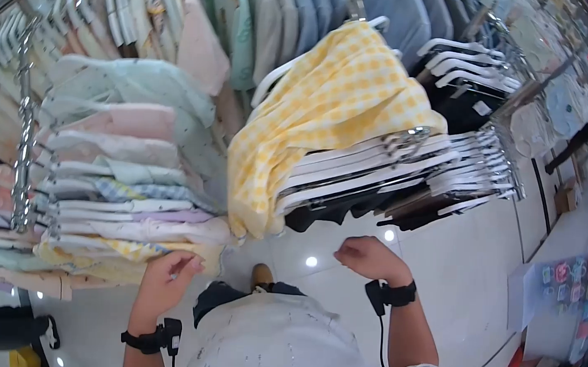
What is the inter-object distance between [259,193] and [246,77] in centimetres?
38.4

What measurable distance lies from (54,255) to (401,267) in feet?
2.01

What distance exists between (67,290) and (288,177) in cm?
67.7

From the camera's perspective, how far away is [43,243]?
0.863 ft

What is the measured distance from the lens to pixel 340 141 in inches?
13.33

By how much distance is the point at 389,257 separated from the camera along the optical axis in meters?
0.41

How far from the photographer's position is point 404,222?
0.83 m

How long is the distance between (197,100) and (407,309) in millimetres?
572

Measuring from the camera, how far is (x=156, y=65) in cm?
37.4

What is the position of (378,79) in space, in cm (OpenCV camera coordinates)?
(10.8, -12.3, 28.4)

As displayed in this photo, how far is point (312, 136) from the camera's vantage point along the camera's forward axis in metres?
0.33

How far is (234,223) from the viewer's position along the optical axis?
497 mm

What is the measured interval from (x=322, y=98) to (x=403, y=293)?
339 mm

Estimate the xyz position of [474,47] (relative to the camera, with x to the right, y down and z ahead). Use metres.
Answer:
(0.469, -0.313, 0.451)

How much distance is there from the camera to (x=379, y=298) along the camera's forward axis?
40.9 cm

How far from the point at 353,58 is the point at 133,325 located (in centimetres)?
48.7

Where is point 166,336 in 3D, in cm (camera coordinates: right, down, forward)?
(-19.4, 26.0, 32.9)

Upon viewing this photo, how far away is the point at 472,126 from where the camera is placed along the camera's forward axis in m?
0.53
